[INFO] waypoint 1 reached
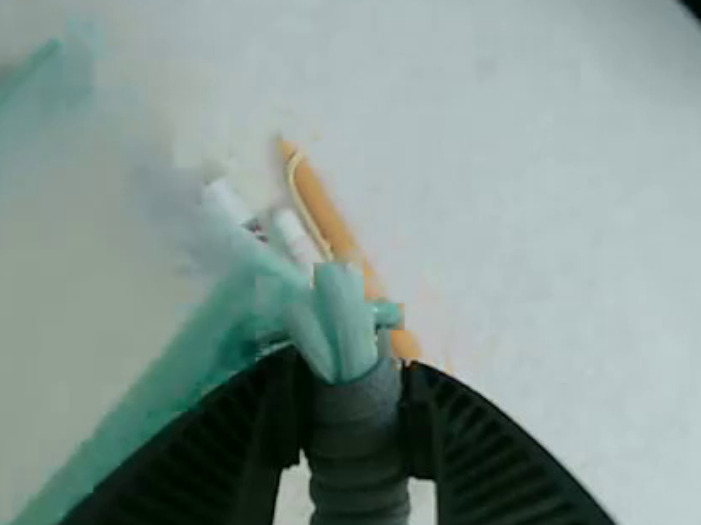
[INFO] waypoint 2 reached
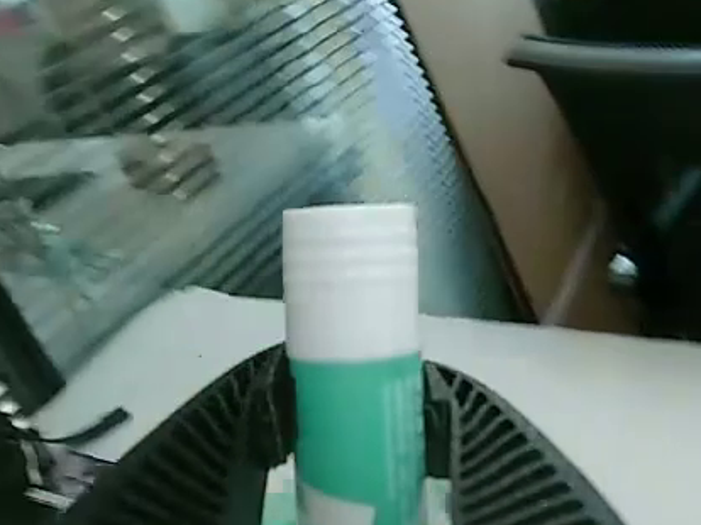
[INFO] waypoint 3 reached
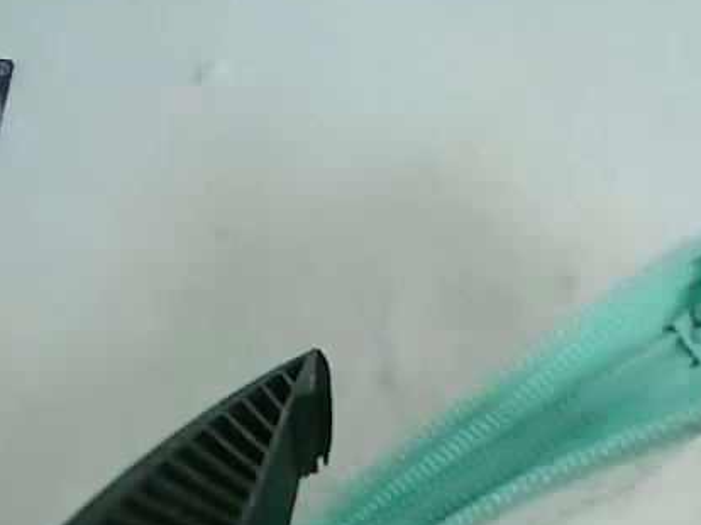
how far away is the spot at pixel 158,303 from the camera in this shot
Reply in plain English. From where the picture was taken, the spot at pixel 158,303 is about 39.5 cm away.
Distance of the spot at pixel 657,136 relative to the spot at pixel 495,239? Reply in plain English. Going straight from the spot at pixel 495,239 to the spot at pixel 657,136 covers 8.6 cm.
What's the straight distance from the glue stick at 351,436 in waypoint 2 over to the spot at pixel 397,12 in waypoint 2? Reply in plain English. The Euclidean distance from the glue stick at 351,436 in waypoint 2 to the spot at pixel 397,12 in waypoint 2 measures 101.0 cm.
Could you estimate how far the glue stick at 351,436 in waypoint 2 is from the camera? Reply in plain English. Relative to the camera, the glue stick at 351,436 in waypoint 2 sits at a depth of 12.2 cm.
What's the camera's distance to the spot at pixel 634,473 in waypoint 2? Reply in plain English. The distance between the lens and the spot at pixel 634,473 in waypoint 2 is 45.6 cm.
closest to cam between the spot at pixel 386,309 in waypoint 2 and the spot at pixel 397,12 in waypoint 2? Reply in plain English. Comparing the spot at pixel 386,309 in waypoint 2 with the spot at pixel 397,12 in waypoint 2, the nearer to the camera is the spot at pixel 386,309 in waypoint 2.
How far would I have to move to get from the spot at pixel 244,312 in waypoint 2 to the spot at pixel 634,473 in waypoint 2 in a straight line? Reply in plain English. Going straight from the spot at pixel 244,312 in waypoint 2 to the spot at pixel 634,473 in waypoint 2 covers 43.4 cm.
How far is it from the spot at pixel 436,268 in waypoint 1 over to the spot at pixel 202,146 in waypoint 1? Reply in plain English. Between the spot at pixel 436,268 in waypoint 1 and the spot at pixel 202,146 in waypoint 1, the distance is 11.8 cm.
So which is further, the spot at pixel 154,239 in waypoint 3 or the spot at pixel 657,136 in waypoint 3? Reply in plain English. Of the spot at pixel 154,239 in waypoint 3 and the spot at pixel 657,136 in waypoint 3, the camera is farther from the spot at pixel 154,239 in waypoint 3.
